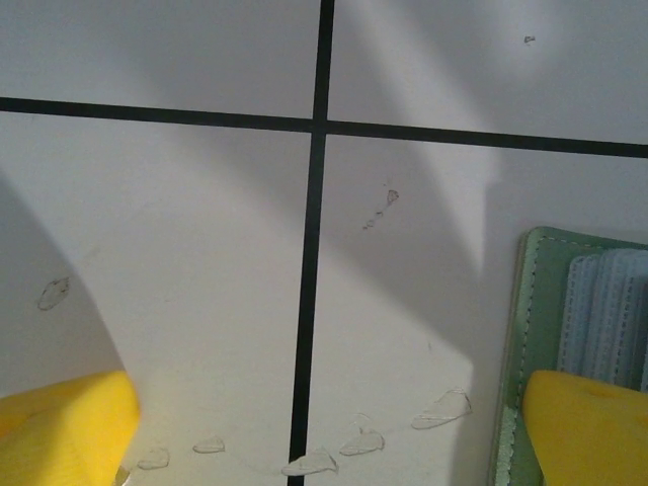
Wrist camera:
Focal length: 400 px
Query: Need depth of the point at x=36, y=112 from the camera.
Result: Looks like 0.105m.
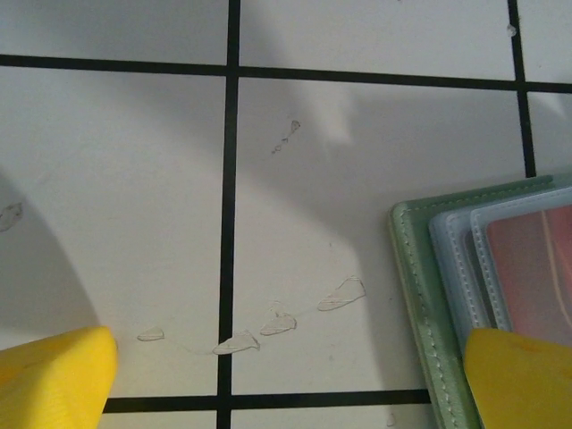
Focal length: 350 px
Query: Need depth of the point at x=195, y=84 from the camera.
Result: Looks like 0.112m.
